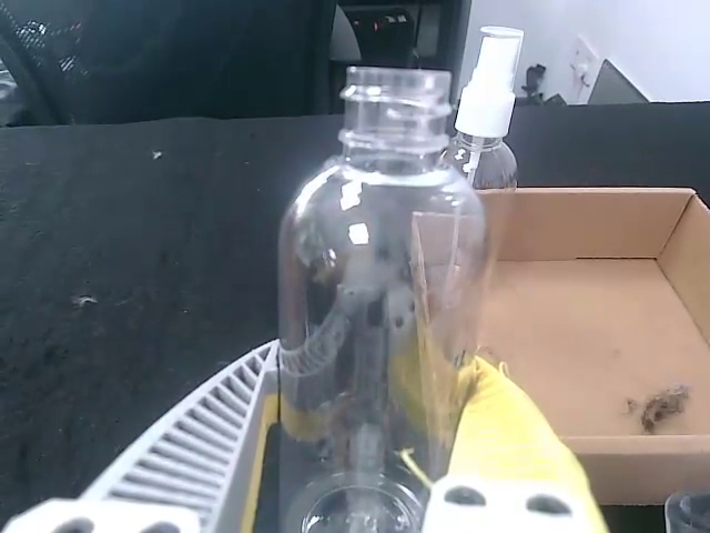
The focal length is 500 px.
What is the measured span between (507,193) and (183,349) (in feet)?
0.612

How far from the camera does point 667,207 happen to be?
28.3cm

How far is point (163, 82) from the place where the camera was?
664 millimetres

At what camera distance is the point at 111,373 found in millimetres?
266

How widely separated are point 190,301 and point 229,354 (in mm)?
48

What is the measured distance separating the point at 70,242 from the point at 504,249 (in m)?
0.281

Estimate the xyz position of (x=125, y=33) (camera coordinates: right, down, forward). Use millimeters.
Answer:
(-261, -274, 613)

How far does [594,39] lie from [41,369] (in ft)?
4.849

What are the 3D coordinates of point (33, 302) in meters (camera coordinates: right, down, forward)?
(-0.183, 0.025, 0.301)

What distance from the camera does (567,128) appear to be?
424mm

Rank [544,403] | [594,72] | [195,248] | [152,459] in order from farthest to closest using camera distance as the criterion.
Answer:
[594,72] → [195,248] → [544,403] → [152,459]

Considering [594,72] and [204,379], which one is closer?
[204,379]

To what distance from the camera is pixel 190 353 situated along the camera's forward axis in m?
0.273

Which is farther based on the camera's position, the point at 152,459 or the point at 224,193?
the point at 224,193

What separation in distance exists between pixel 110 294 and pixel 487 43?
246mm

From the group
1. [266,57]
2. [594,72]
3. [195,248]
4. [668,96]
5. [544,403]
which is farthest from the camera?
[594,72]

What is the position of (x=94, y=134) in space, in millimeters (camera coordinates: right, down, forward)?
(-209, -106, 429)

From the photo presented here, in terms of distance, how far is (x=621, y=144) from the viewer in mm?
404

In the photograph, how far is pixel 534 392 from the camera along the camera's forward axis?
25.2 cm

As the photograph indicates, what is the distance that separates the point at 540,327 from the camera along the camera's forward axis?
0.280 m

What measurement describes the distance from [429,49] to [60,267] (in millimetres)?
1484

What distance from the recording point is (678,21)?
3.198 ft

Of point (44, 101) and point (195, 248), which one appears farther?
point (44, 101)
